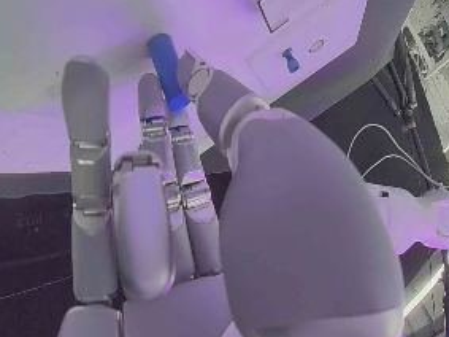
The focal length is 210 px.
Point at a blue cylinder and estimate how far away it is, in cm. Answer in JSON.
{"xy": [162, 53], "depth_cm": 12.6}
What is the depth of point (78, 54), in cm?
11.4
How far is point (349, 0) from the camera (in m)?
0.20
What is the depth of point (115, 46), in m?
0.13
